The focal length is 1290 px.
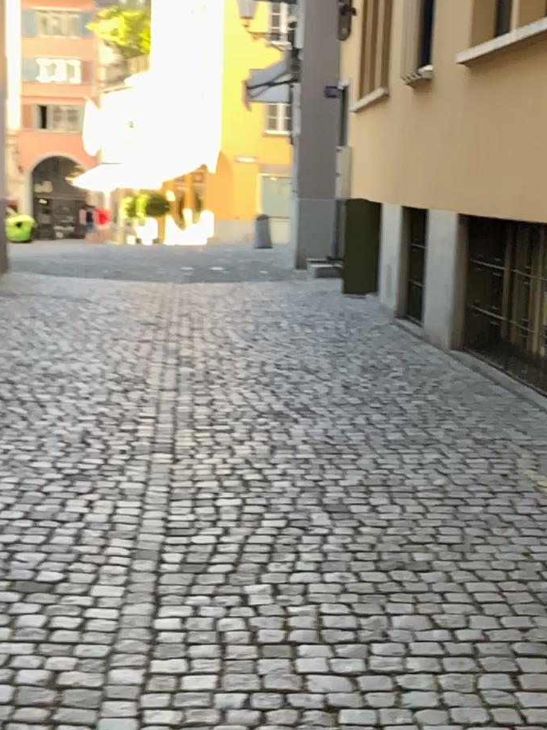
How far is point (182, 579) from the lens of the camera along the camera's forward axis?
4.03 m

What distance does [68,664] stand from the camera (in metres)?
3.33

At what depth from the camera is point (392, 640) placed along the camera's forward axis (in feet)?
11.6

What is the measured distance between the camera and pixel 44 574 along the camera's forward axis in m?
4.04
